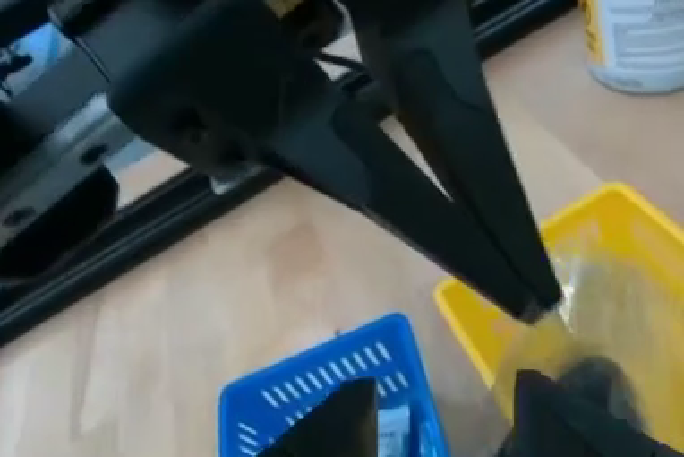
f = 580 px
In the camera picture, the jaws need to travel toward the blue basket near (269,398) by going down.
The lateral shift required before the jaws line up with the blue basket near (269,398) is 7.6 centimetres left.
Measured along the approach axis, the fingertips are short of the blue basket near (269,398) by 18.5 centimetres.
